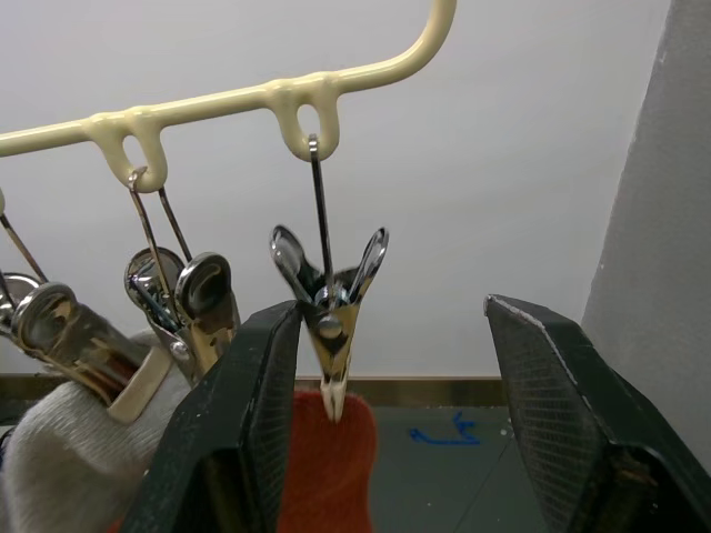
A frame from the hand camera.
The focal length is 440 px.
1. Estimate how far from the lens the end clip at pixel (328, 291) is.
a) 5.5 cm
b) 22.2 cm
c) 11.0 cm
c)
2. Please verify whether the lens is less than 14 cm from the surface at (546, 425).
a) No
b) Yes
b)
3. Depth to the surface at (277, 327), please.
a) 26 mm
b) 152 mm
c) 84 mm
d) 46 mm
c)
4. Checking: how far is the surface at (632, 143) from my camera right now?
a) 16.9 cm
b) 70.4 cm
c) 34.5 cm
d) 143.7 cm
b)
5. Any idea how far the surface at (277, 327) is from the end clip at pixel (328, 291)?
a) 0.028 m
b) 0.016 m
a)
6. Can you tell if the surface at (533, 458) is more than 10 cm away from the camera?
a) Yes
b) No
b)
